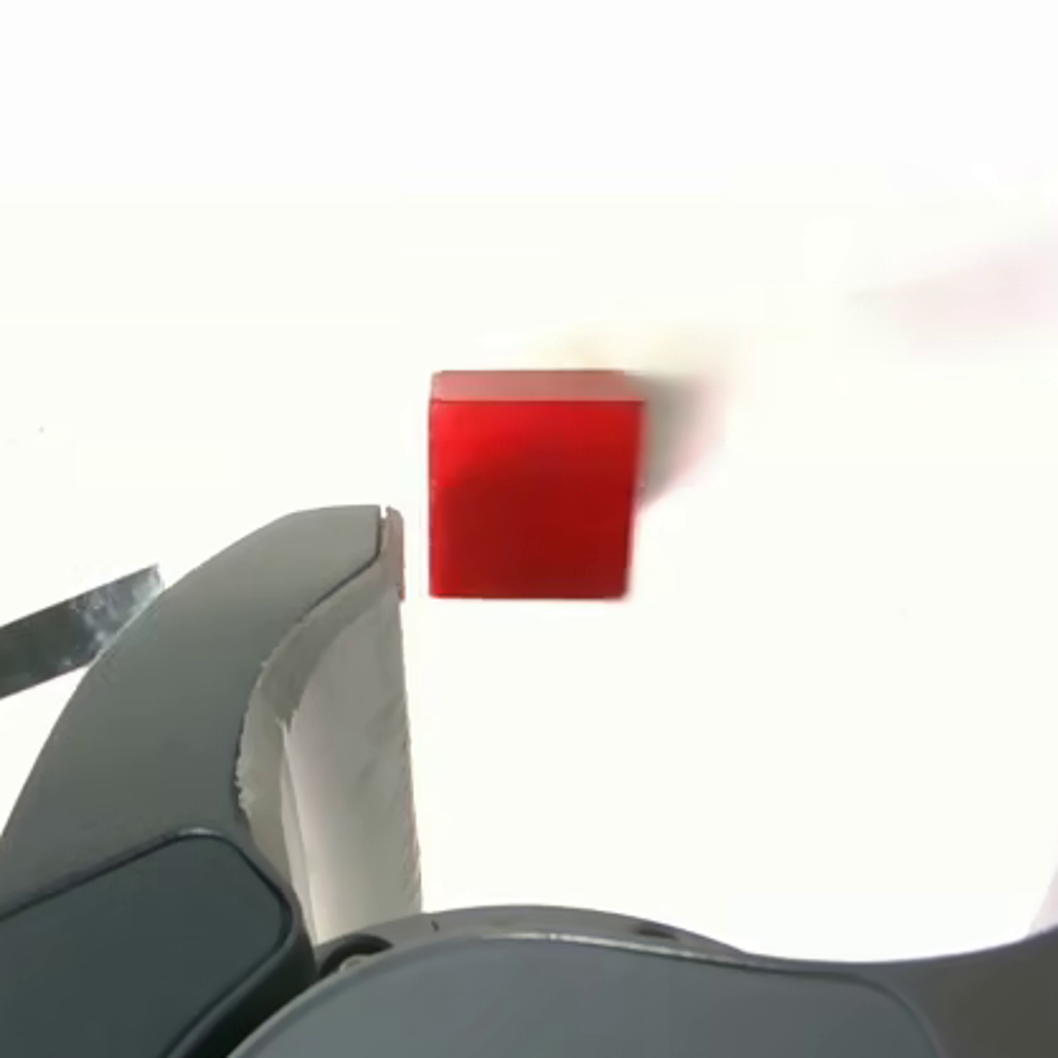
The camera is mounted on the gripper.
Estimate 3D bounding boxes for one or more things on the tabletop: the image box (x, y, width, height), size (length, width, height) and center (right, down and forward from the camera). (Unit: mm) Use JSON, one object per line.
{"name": "red cube", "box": [429, 370, 215, 229], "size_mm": [39, 39, 41], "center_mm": [-1, -13, 209]}

